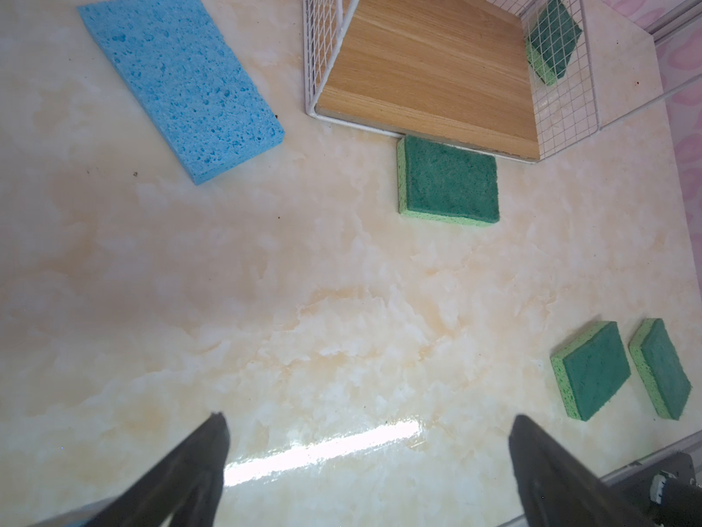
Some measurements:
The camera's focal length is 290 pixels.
Camera-to-point at 87,157 range? -> 20.2 cm
What's the range from the camera to the point at 124,206? -> 20.6 cm
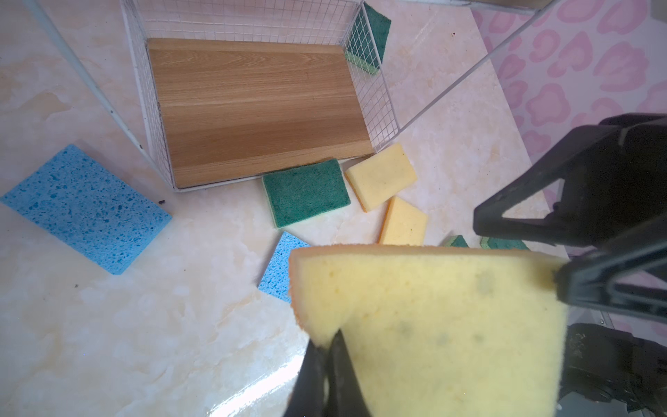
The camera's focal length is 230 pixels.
Camera-to-point at 415,105 range? -> 46.5 cm
What's the range from the camera to the point at 357,159? -> 39.2 cm
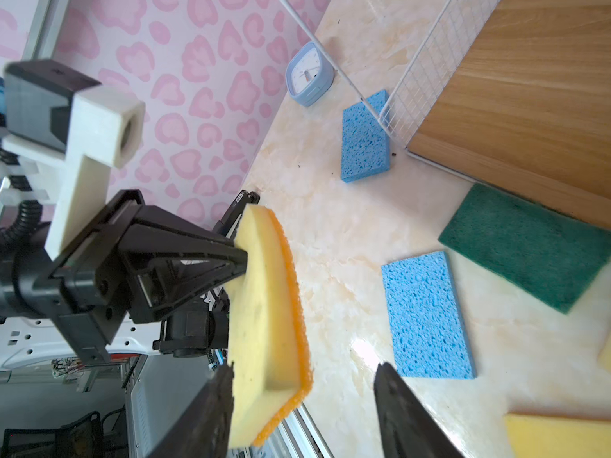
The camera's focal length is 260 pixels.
Camera-to-point at 492,77 range? -> 30.0 cm
What's the range from the camera to the point at 160,80? -> 53.9 cm
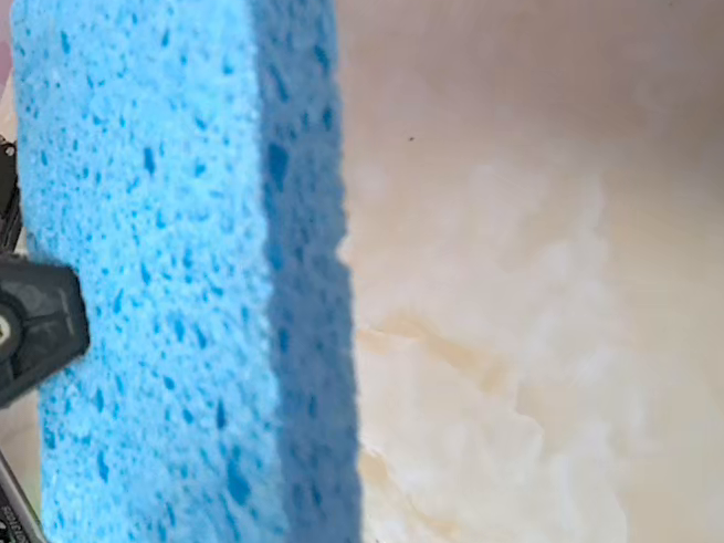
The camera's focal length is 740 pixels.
Camera-to-point at 179,198 range? -> 10.5 cm
What's the range from the camera to the point at 407,292? -> 30.3 cm
